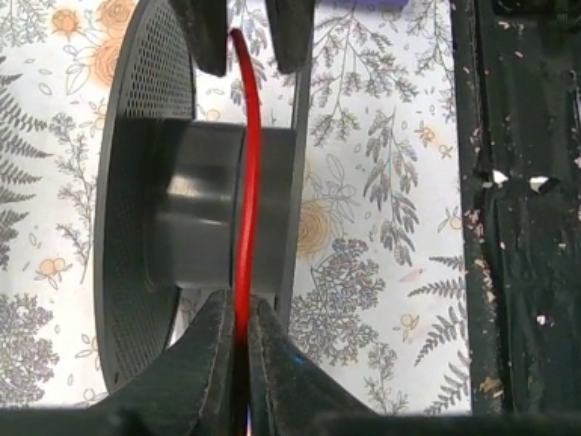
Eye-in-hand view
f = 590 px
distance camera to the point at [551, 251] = 39.8 cm
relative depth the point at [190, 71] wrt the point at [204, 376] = 20.8 cm
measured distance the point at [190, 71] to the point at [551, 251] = 26.0 cm
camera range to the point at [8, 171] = 38.9 cm
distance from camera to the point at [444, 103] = 41.9 cm
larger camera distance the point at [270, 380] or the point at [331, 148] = The point at [331, 148]
